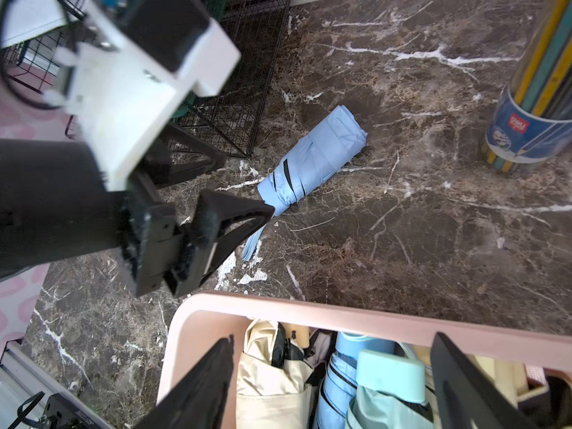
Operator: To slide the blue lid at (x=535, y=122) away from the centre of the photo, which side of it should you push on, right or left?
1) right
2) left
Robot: 2) left
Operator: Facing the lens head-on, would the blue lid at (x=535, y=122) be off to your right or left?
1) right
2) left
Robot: 2) left
